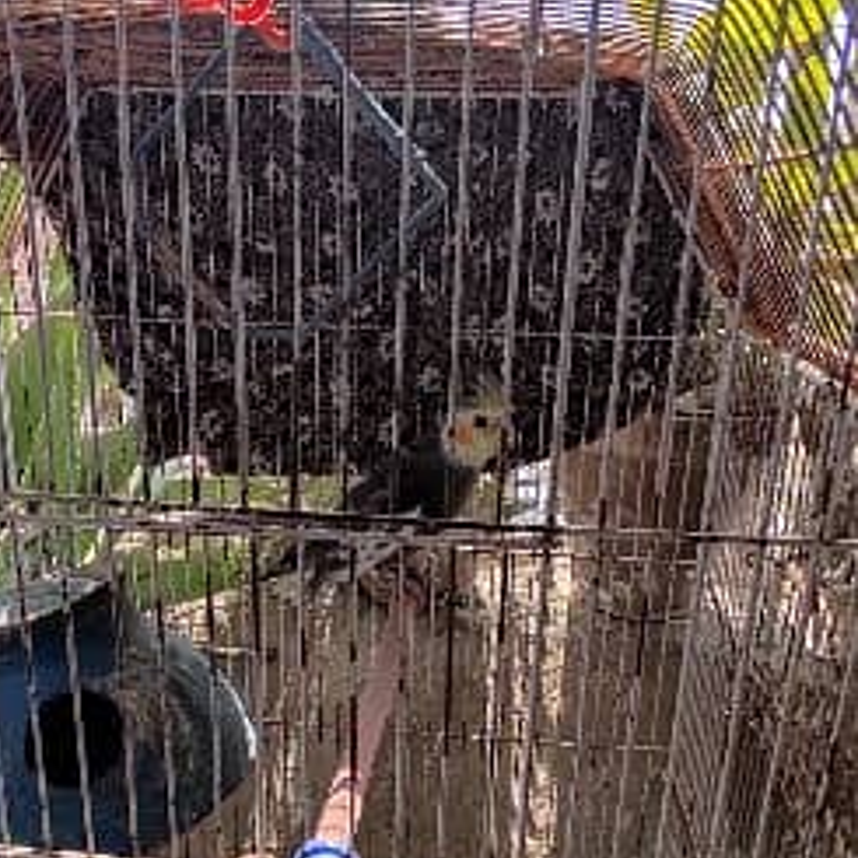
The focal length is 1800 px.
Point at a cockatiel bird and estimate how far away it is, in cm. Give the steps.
Pixel: (407, 492)
Edge pixels: (260, 579), (506, 411)
Size in the image = sqrt((506 - 260)^2 + (579 - 411)^2) = 298 px
Real size: about 23.9 cm
Depth = focal length * real size / size in the image = 1800 * 23.9 / 298 = 144.4 cm
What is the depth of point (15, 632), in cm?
108.1
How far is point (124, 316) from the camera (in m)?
1.643
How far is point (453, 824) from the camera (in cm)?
186.3
